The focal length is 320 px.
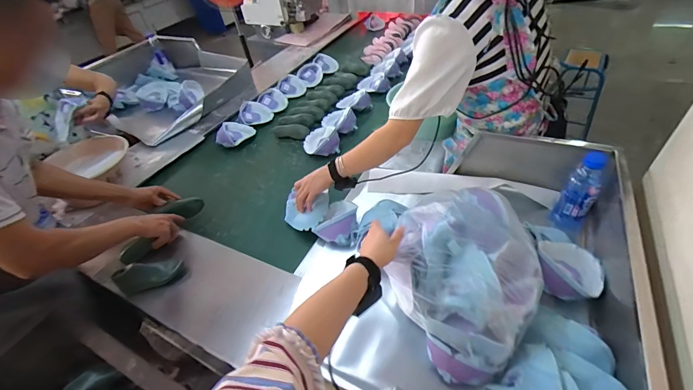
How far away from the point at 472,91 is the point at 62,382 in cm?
132.5

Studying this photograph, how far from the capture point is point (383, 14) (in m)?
2.45

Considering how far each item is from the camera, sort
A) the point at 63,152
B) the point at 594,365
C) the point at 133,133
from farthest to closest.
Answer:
the point at 133,133
the point at 63,152
the point at 594,365

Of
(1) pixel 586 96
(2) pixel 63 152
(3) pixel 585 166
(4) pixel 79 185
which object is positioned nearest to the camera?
(3) pixel 585 166

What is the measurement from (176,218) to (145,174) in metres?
0.42

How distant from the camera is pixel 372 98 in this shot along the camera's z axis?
1509 mm

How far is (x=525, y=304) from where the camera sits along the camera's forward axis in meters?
0.54

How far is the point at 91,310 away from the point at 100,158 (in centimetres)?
65.2

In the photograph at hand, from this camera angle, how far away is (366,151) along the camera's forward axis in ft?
2.79

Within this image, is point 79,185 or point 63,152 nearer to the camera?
point 79,185

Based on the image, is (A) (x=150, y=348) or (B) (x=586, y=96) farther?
(B) (x=586, y=96)

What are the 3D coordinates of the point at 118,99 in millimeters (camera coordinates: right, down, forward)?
(-1196, -502, 1689)

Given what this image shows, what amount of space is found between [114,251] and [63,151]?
0.59m

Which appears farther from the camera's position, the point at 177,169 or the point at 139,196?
the point at 177,169

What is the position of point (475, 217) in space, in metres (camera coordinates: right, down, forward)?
(0.272, 0.047, 0.670)

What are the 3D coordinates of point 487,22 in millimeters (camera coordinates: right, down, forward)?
(322, -393, 726)

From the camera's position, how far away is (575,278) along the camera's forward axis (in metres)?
0.70

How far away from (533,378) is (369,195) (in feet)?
2.13

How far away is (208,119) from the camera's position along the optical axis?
5.112 ft

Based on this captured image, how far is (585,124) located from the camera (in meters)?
2.22

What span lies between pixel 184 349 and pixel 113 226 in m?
1.00

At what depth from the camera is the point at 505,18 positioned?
711 mm

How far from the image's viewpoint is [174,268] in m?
0.87
